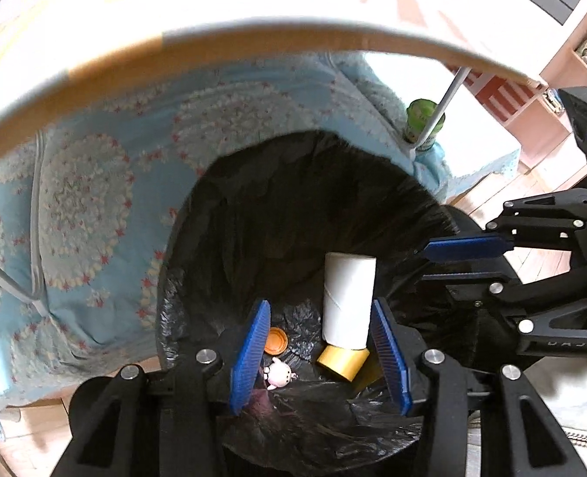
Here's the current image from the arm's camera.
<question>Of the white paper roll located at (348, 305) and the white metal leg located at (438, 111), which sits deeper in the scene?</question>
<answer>white metal leg</answer>
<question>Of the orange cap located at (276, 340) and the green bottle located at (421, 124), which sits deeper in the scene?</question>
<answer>green bottle</answer>
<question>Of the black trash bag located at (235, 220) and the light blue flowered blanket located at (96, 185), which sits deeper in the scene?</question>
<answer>light blue flowered blanket</answer>
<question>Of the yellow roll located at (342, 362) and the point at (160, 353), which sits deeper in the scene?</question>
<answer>yellow roll located at (342, 362)</answer>
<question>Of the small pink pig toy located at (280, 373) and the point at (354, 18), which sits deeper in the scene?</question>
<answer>small pink pig toy located at (280, 373)</answer>
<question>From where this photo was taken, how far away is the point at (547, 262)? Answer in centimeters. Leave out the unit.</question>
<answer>106</answer>
